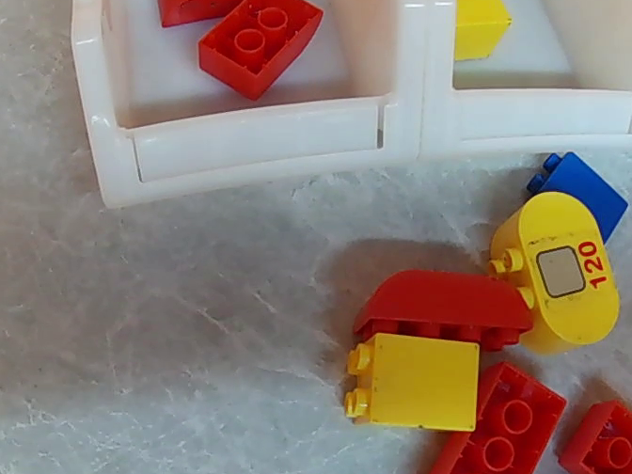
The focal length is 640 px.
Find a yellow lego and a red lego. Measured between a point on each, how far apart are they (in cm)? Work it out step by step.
Yellow lego: at (411, 380), depth ≈ 21.8 cm
Red lego: at (482, 470), depth ≈ 22.8 cm
Difference in the image plane ≈ 4.5 cm
Depth difference = 22.8 − 21.8 = 1.0 cm
Straight-line distance = √(difference in the image plane² + depth difference²) = √(4.5² + 1.0²) = 4.6 cm
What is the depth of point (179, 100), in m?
0.26
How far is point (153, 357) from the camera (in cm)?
23.8
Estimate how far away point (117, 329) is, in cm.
23.7
